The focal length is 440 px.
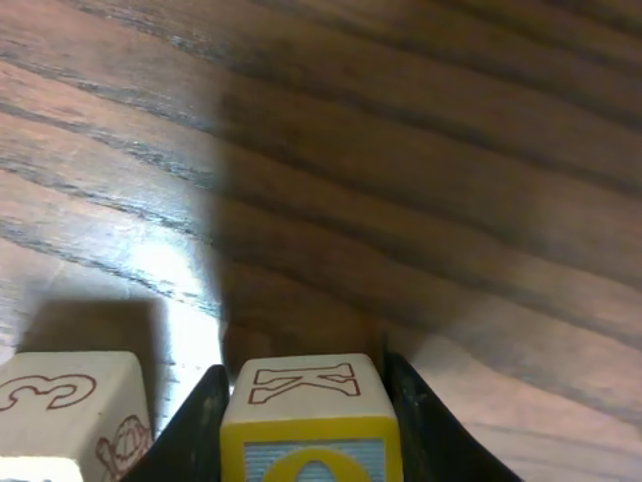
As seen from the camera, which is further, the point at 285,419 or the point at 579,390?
the point at 579,390

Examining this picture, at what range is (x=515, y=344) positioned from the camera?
10.1 centimetres

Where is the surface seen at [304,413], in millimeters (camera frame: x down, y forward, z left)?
(29, 73, 3)

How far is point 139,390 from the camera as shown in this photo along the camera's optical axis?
0.315ft

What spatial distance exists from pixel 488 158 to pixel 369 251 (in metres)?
0.029

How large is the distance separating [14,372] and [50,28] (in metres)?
0.070

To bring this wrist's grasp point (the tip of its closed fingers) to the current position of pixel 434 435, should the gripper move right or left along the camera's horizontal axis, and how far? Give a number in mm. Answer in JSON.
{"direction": "right", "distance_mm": 22}

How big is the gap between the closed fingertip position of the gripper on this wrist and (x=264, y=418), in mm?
24

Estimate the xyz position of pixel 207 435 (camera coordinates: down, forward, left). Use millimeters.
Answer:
(31, 68, 18)

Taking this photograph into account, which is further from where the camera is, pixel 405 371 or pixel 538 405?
pixel 538 405

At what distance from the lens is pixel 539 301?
0.319 ft

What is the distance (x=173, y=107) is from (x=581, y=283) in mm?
92

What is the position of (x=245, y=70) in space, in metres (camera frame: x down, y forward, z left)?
(-0.031, 0.078, 0.014)

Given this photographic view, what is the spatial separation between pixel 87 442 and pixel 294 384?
3.8 centimetres

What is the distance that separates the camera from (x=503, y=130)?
0.276 ft

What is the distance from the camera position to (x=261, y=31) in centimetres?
7.6

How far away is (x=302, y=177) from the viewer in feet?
0.279

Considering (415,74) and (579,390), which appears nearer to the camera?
(415,74)

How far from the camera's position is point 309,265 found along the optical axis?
91 millimetres

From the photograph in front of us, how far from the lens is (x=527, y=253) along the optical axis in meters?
0.093

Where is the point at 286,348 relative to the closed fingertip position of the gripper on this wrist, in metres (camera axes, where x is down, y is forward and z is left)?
(-0.010, 0.003, 0.002)

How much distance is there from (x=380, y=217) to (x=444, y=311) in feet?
0.086

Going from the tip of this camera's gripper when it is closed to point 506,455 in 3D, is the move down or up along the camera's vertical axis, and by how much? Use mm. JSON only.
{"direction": "down", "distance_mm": 20}

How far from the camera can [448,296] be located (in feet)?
0.313

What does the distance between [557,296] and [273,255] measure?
0.204 ft
